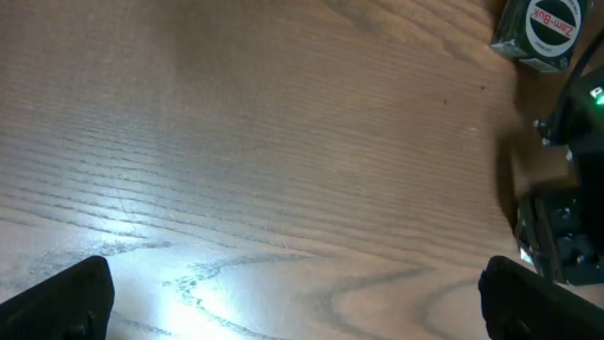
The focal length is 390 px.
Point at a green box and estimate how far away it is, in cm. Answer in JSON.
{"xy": [546, 10], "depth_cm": 30.7}
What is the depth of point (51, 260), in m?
0.257
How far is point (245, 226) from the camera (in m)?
0.290
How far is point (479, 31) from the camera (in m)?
0.321
